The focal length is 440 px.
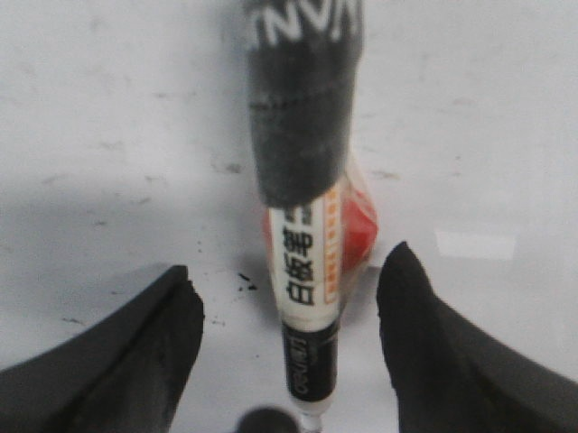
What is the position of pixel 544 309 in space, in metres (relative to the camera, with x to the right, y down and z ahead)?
(0.078, 0.035, 0.137)

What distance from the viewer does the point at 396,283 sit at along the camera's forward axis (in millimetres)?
109

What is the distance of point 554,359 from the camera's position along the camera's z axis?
0.490 feet

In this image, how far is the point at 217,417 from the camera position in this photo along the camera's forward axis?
0.177 m

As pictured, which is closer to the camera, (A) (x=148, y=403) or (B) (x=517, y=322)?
(A) (x=148, y=403)

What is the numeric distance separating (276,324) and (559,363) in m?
0.096

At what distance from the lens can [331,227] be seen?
9.2 centimetres

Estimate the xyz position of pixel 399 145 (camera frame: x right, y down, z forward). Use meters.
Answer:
(0.027, -0.012, 0.109)

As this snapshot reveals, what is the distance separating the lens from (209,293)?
0.455 feet

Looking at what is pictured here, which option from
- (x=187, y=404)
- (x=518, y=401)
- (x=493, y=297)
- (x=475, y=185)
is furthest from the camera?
(x=187, y=404)

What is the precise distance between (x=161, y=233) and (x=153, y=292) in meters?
0.028

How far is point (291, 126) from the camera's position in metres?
0.076

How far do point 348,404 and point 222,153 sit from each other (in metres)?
0.114

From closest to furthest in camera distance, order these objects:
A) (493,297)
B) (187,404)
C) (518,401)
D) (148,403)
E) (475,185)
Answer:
(518,401)
(148,403)
(475,185)
(493,297)
(187,404)

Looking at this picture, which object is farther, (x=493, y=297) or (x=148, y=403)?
(x=493, y=297)

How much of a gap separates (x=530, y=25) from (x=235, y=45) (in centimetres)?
6.2

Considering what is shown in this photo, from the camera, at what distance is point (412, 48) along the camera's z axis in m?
0.095

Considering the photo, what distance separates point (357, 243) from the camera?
0.106 m

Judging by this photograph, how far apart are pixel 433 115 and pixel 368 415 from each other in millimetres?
124

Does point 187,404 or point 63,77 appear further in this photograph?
point 187,404

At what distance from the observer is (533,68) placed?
0.318 feet

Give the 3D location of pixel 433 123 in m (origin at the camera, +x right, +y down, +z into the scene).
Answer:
(0.034, -0.017, 0.105)

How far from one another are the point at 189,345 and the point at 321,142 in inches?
2.68
